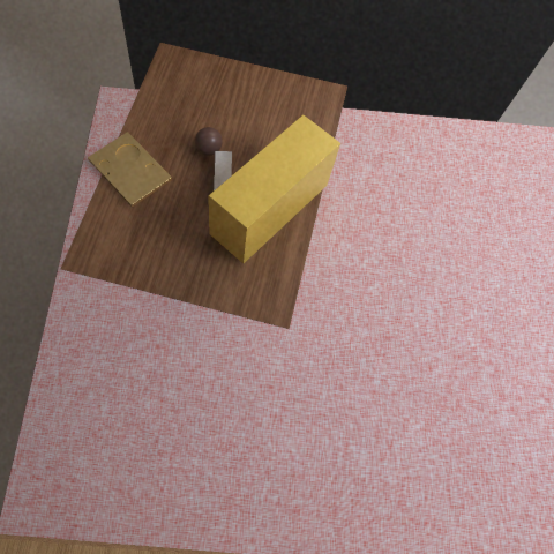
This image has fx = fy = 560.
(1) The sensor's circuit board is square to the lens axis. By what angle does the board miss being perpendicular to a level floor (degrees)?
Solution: 65 deg
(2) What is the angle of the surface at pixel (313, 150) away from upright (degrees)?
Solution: 90 deg
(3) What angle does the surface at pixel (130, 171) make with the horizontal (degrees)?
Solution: 0 deg
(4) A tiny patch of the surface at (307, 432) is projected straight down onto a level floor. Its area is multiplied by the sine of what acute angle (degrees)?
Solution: 90 deg
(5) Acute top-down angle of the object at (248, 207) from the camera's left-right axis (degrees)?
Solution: 48 deg
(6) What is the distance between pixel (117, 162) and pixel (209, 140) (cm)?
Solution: 20cm
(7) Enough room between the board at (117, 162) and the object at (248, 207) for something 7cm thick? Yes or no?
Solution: yes
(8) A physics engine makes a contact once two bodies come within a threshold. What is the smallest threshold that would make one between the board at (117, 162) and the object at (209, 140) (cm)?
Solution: 8cm
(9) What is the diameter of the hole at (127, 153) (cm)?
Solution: 5cm
